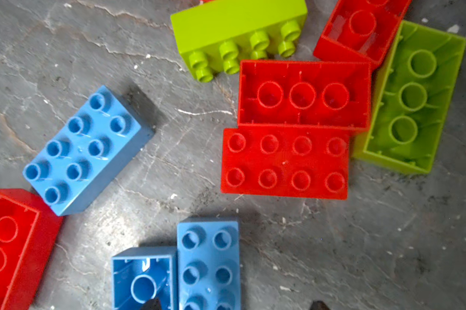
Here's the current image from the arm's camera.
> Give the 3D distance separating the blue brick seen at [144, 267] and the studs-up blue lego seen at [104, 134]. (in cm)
7.0 centimetres
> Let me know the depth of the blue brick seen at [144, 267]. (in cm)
13.5 centimetres
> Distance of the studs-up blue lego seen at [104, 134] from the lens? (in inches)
5.3 inches
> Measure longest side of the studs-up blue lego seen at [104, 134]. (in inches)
2.5 inches
